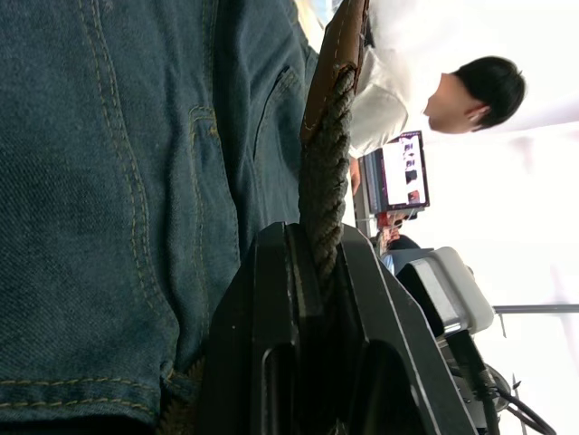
Operator: Depth of the point at (175, 323) from the viewer? No need to be exact. Answer in a sentence.
Robot: In camera coordinates, the point at (175, 323) has a depth of 155 mm.
Operator: How far away does the point at (162, 33) sit from the point where this was shot? No need to be exact. Answer in a sentence.
Robot: The point at (162, 33) lies at roughly 192 mm from the camera.
Operator: farther from camera: the point at (479, 94) or the point at (124, 230)? Answer in a sentence.
Robot: Looking at the point at (479, 94) and the point at (124, 230), the one further back is the point at (479, 94).
Operator: I'd like the distance from the camera to the point at (163, 263). No need to be exact. Answer in a sentence.
Robot: From the lens, the point at (163, 263) is about 159 mm away.
